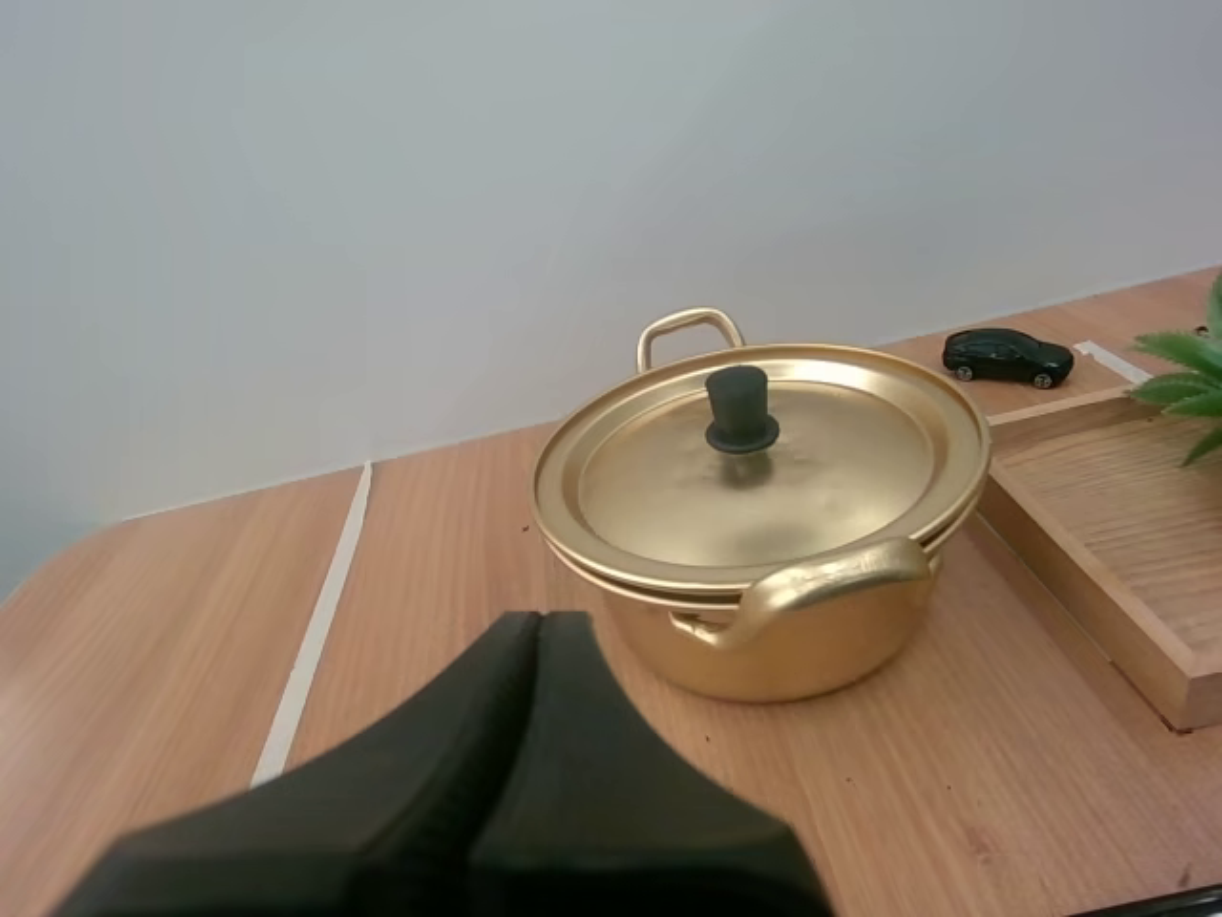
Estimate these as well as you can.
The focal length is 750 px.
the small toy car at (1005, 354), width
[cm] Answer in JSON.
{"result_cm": 3.0}
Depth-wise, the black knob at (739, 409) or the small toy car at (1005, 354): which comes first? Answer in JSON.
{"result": "black knob"}
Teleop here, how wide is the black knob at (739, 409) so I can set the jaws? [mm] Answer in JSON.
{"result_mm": 21}
